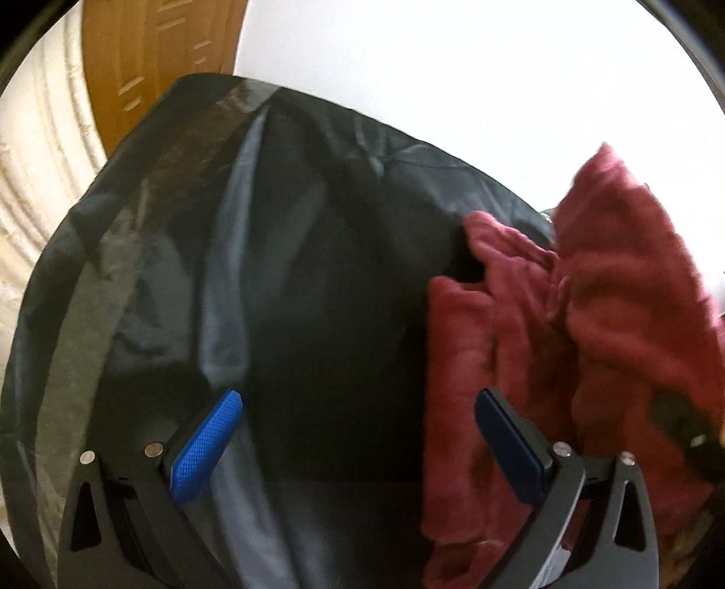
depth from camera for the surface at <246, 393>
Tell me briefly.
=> Estimated at 5.7 inches.
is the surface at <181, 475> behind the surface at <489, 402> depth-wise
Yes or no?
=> No.
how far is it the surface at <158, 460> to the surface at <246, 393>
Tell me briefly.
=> About 3.5 inches, straight-line.
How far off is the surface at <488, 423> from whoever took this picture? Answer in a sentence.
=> I'd say 3.8 inches.
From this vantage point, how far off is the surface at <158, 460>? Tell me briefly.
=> 2.2 inches from the camera.
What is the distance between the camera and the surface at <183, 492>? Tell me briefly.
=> Maybe 2.1 inches.
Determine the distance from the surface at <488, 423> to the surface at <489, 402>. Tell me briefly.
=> roughly 0.4 inches
